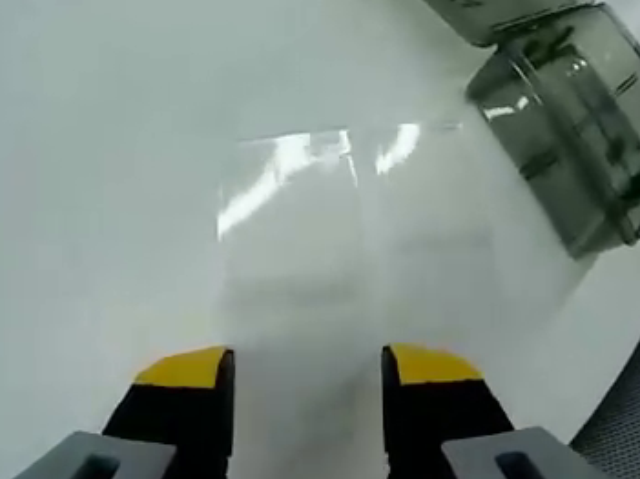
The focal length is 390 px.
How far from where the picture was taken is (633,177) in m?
0.199

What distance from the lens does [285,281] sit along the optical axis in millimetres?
143

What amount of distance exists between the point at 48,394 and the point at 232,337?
0.080 metres

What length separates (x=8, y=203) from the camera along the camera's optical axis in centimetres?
12.4

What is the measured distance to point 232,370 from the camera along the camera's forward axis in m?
0.116

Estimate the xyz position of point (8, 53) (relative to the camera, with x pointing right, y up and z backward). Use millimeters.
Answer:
(-168, 92, -137)

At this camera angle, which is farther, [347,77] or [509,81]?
[347,77]

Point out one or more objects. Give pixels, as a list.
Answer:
- box [588, 128]

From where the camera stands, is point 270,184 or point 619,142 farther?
point 619,142

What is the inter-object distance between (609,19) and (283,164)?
0.848 feet

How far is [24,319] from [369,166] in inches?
6.23

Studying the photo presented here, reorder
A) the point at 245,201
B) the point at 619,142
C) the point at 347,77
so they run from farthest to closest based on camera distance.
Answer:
the point at 619,142 > the point at 347,77 > the point at 245,201

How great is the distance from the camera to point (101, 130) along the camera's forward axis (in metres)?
0.141

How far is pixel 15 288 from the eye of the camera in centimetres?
11.9

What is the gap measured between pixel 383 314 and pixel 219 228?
0.071 m

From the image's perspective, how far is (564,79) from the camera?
206 millimetres

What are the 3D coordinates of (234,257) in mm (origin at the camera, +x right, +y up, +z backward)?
(-32, -7, -141)

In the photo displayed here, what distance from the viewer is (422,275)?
154 millimetres
